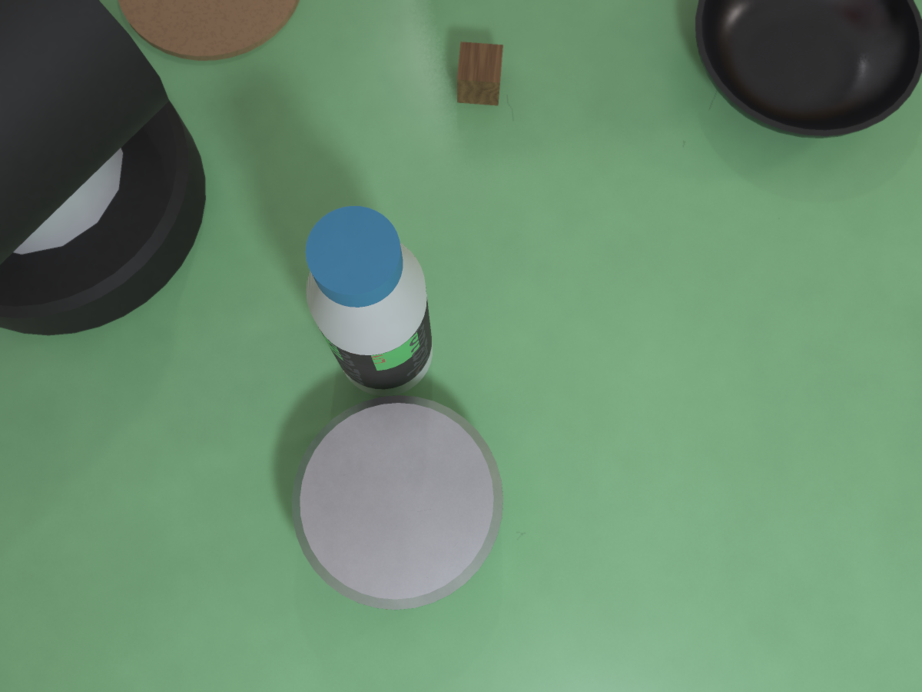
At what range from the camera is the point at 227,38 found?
427mm

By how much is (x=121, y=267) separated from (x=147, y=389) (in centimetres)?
5.8

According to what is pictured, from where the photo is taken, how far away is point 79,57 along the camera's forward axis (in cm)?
29.3

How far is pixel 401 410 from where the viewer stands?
1.137 ft

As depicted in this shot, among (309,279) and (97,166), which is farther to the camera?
(97,166)

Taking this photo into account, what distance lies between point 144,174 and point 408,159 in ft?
0.40

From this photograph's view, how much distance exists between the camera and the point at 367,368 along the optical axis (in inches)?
13.09

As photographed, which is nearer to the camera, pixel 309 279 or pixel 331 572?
pixel 309 279

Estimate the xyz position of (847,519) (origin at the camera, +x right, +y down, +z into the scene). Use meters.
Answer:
(0.169, 0.075, 0.370)

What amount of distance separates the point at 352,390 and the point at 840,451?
22.0 cm

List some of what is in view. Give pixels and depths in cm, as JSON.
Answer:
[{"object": "can", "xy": [397, 502], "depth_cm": 33.7}, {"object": "bowl", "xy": [811, 61], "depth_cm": 42.4}]

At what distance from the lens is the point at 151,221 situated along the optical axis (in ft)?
1.21

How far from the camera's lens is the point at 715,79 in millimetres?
396

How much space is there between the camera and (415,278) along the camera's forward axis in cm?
29.6

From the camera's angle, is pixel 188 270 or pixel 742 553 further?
pixel 188 270

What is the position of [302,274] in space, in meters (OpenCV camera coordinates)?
(-0.074, -0.034, 0.399)

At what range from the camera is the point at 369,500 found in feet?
1.11

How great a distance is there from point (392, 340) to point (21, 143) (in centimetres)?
14.4
